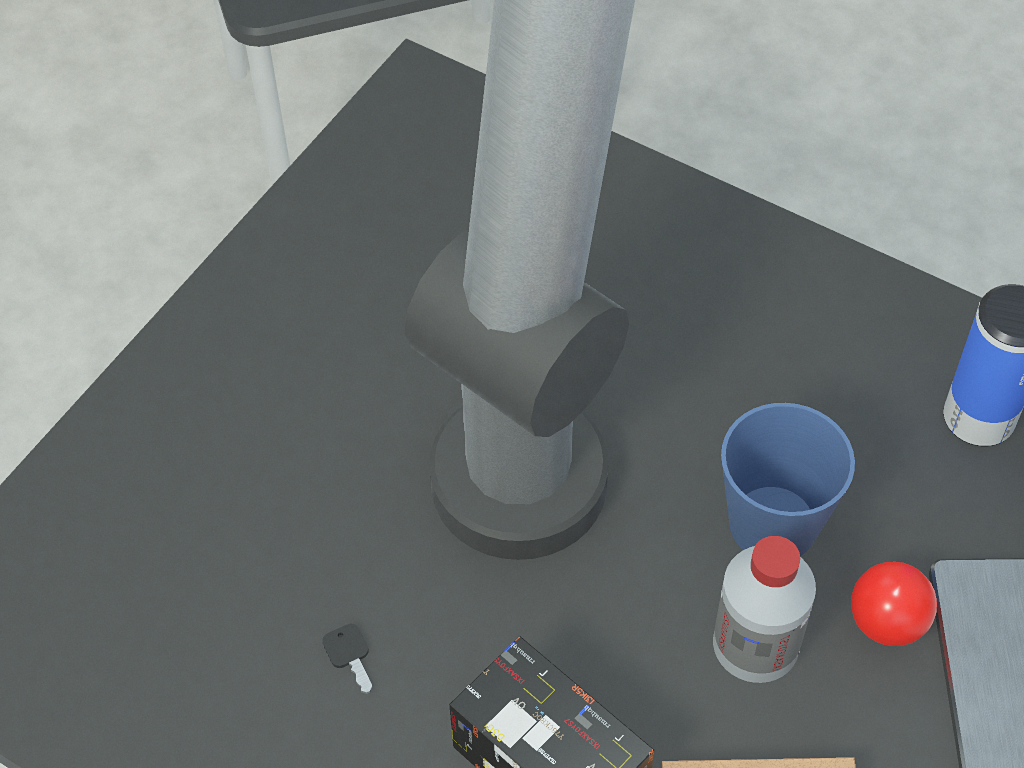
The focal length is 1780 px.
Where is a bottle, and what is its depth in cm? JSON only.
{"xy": [763, 610], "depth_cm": 112.9}
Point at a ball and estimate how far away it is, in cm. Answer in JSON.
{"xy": [894, 603], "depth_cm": 117.5}
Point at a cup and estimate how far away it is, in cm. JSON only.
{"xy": [784, 473], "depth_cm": 127.1}
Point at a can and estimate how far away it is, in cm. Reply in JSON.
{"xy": [990, 371], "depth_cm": 122.9}
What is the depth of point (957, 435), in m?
1.30
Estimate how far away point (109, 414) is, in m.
1.33
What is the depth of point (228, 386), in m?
1.34
